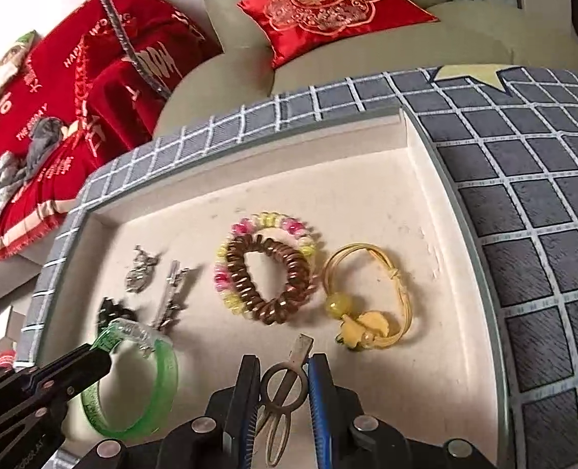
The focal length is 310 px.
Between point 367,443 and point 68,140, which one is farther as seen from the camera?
point 68,140

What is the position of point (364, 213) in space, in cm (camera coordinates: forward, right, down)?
(18.5, 4.5, -1.4)

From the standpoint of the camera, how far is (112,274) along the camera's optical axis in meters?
0.236

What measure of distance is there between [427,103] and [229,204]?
0.188 meters

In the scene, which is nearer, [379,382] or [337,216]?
[379,382]

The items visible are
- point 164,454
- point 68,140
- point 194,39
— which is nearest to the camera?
point 164,454

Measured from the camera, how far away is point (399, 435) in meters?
0.063

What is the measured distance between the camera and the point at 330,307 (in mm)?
145

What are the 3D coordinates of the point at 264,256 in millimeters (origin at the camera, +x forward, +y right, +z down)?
(186, -15, 13)

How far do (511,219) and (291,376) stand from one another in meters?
0.151

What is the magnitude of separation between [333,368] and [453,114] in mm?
216

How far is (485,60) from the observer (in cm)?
42.2

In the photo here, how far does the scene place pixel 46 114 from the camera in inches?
44.48

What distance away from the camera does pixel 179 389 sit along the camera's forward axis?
0.500ft

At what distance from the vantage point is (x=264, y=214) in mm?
198

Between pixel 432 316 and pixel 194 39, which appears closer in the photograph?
pixel 432 316

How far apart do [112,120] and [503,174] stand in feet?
2.740

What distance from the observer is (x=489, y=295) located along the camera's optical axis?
103 millimetres

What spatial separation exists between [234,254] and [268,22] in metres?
0.781

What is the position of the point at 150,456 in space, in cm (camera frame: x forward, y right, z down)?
(5.8, -3.5, 5.4)

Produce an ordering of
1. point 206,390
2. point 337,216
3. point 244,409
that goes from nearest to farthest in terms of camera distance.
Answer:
point 244,409 < point 206,390 < point 337,216

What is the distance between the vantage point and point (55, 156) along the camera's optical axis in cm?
96.2

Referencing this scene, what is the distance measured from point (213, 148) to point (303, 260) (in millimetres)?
195
